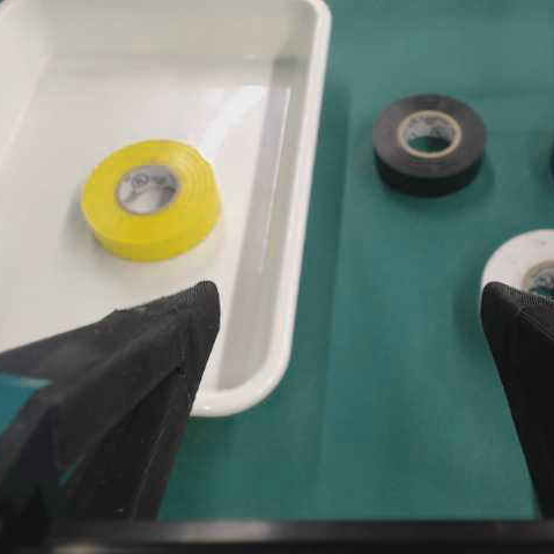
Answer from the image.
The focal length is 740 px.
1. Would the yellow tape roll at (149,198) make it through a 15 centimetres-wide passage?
Yes
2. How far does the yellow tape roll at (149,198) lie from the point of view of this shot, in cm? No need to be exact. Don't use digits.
Forty-three centimetres
